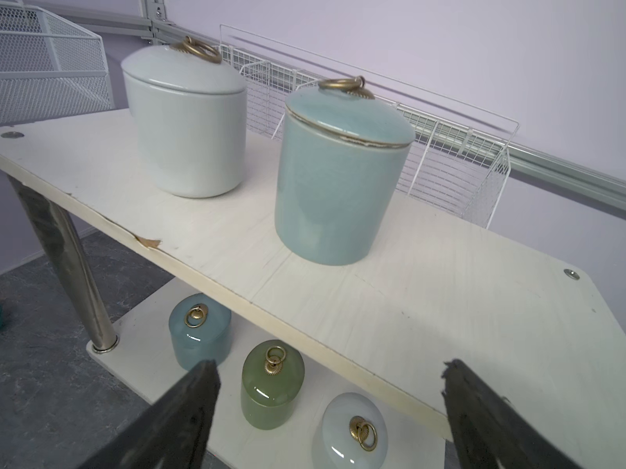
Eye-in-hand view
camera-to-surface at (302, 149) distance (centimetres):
14.6
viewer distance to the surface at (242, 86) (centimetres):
18.0
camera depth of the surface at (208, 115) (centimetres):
17.0
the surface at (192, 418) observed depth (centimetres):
8.5
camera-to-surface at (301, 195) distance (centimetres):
16.0
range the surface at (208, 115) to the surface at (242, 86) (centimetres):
3.1
